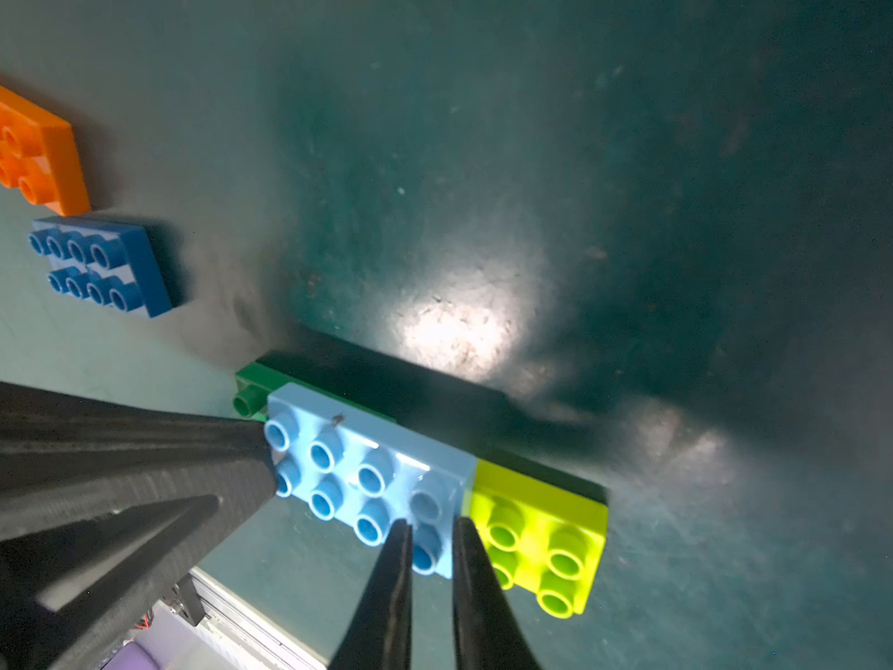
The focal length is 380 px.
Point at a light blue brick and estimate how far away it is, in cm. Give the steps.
Location: (371, 473)
Edge pixels: (267, 441), (454, 517)
Apparent span = sqrt((454 - 267)^2 + (517 - 441)^2) = 202 px
Physical span: about 5.7 cm
Depth = focal length * physical span / apparent span = 380 * 5.7 / 202 = 10.7 cm
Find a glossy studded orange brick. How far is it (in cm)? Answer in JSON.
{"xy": [18, 143], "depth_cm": 13.4}
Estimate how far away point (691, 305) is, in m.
0.076
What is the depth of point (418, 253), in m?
0.100
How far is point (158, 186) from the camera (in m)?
0.137
